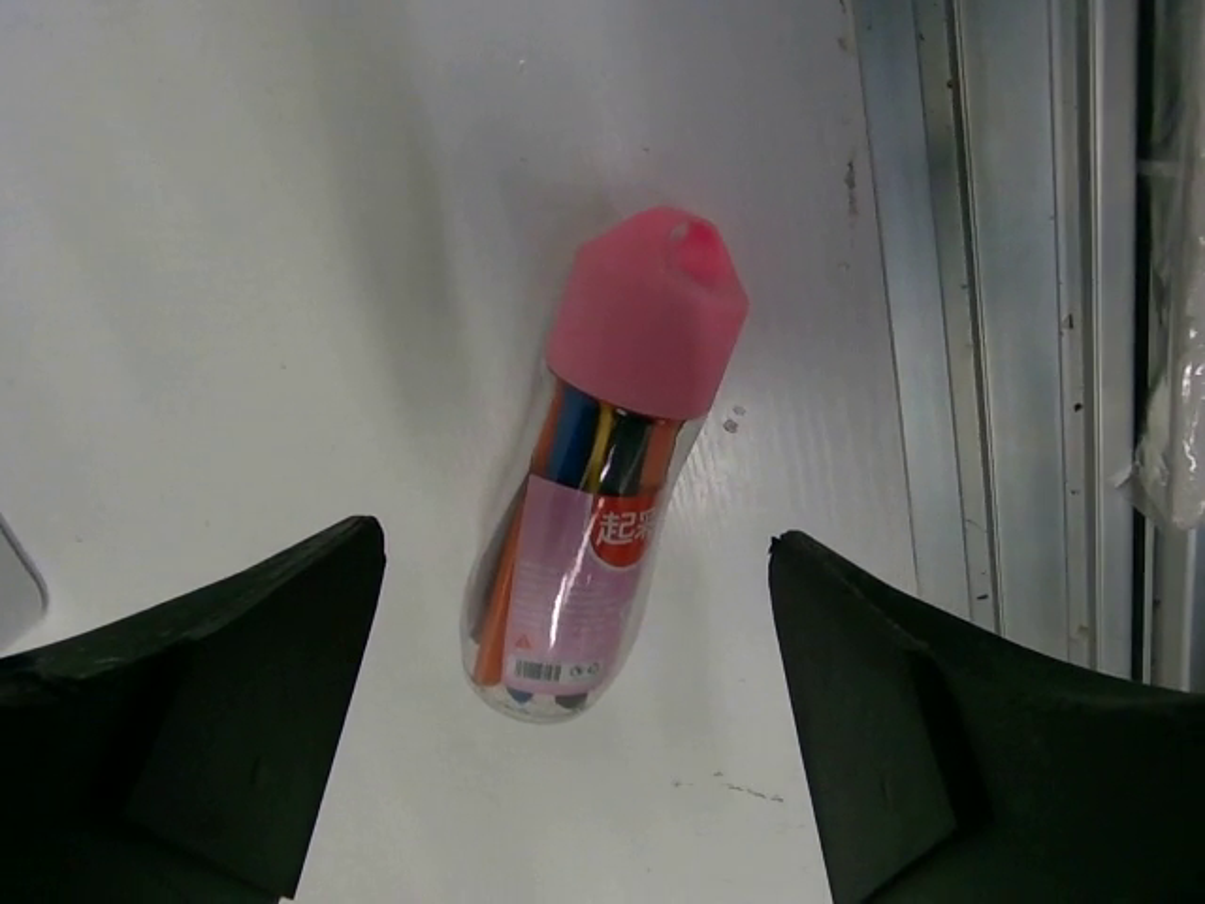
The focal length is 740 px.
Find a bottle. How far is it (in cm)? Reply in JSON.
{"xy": [654, 306], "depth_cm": 15.8}
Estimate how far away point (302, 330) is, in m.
0.21
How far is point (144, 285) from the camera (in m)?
0.20
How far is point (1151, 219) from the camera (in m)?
0.18
